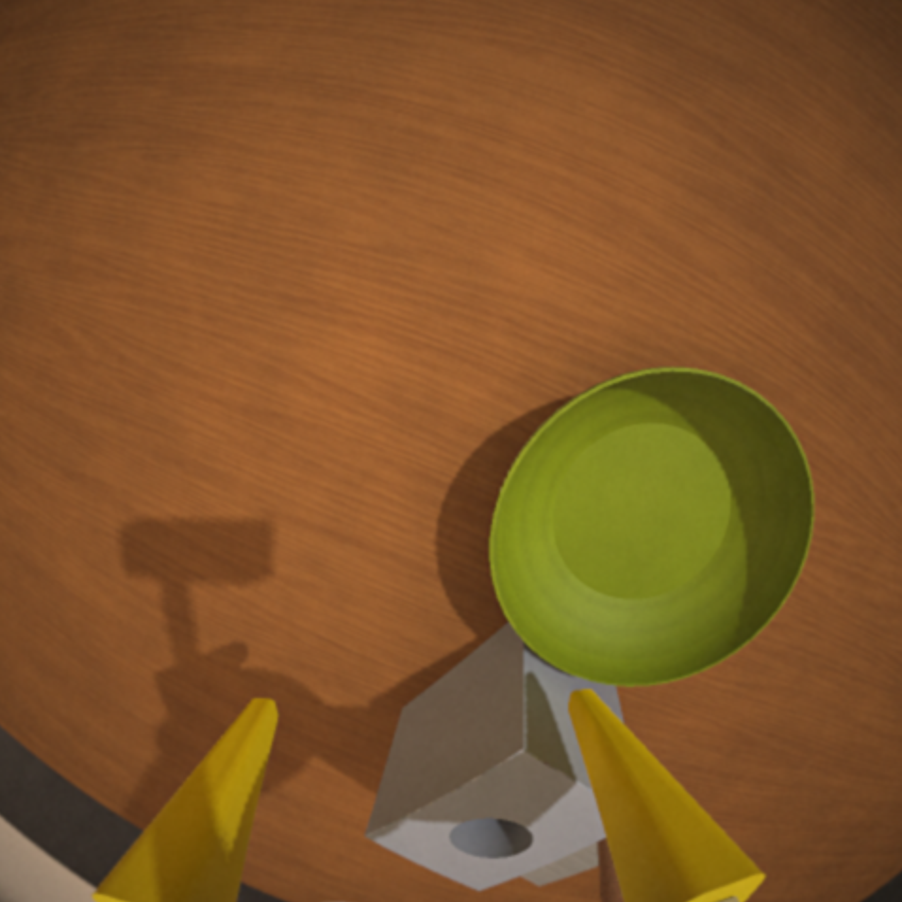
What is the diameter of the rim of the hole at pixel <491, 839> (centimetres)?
around 3.0 cm
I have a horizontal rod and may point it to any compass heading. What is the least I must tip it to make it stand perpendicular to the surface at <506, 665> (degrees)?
around 0 degrees
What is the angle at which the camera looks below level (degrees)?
around 74 degrees
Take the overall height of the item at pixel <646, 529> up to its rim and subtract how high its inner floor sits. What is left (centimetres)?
around 2.7 cm
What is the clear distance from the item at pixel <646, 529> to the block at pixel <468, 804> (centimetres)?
around 0.4 cm
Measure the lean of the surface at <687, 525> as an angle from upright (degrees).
around 90 degrees
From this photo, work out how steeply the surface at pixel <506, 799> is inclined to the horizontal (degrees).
around 0 degrees
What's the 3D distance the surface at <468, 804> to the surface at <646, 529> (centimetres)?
around 11.5 cm
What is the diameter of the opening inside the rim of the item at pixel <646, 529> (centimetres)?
around 11.2 cm
